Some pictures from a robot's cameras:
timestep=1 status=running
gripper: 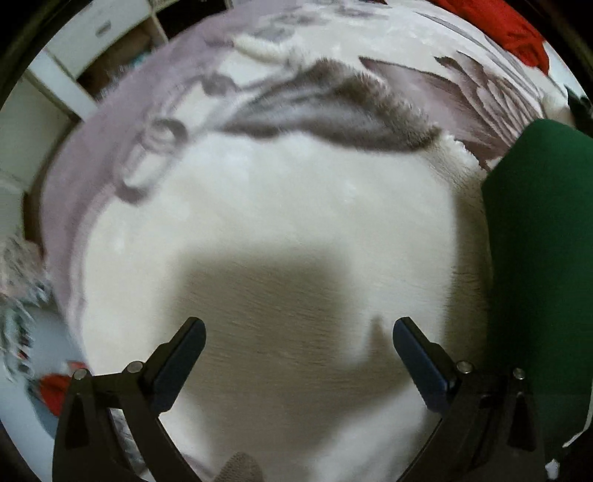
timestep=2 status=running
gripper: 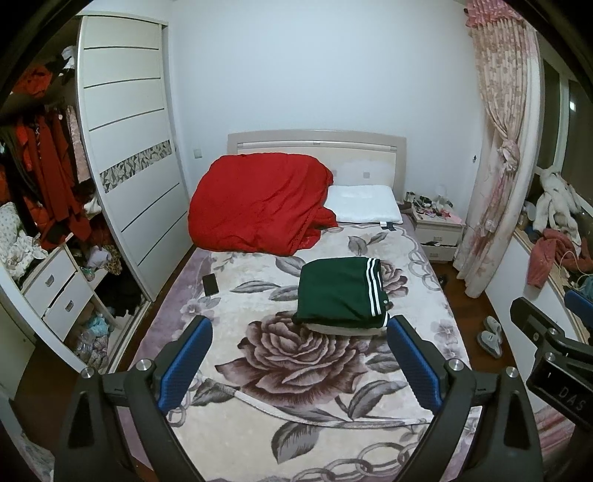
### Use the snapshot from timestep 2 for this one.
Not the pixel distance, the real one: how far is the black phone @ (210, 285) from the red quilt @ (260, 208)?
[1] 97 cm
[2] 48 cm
[2]

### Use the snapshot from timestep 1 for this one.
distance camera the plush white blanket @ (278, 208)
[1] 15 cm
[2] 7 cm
[1]

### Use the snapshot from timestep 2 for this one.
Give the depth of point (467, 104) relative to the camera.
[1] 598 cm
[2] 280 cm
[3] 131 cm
[3]

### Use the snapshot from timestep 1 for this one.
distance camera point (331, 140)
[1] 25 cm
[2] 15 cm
[2]

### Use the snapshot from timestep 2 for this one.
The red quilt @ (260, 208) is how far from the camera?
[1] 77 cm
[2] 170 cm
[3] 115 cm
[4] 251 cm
[3]

